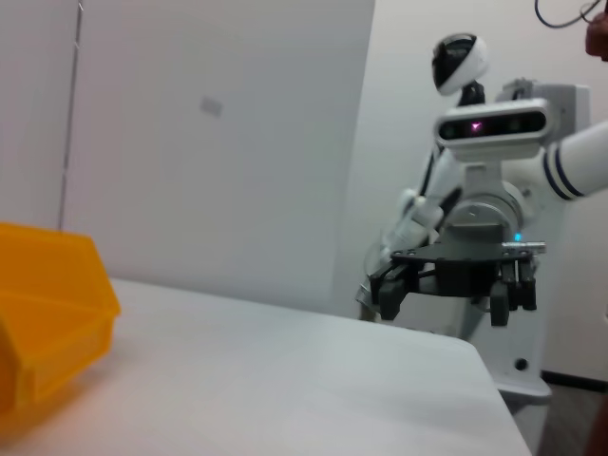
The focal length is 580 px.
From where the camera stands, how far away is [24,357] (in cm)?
37.0

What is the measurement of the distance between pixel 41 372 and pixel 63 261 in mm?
129

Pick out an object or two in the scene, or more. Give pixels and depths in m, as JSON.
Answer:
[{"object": "trash can", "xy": [47, 324], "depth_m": 0.499}]

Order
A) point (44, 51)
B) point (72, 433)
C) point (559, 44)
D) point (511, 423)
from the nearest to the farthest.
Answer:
point (72, 433)
point (511, 423)
point (44, 51)
point (559, 44)

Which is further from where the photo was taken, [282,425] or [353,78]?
[353,78]

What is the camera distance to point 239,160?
2.690ft

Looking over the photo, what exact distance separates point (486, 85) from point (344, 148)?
1959 millimetres

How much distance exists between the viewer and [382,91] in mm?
2544

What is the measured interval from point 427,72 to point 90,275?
2.277 m

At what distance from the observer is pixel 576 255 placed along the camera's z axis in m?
2.796

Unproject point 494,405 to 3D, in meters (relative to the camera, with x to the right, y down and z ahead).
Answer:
(0.192, 0.171, 0.571)

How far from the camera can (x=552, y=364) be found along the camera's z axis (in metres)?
2.868

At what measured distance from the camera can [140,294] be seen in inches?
30.44

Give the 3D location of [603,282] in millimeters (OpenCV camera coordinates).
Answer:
(1463, 248, 2798)

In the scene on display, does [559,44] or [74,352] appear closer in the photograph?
[74,352]

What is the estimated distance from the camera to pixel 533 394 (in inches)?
80.23

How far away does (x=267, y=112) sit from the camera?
81.0 cm

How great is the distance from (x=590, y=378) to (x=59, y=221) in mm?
2783
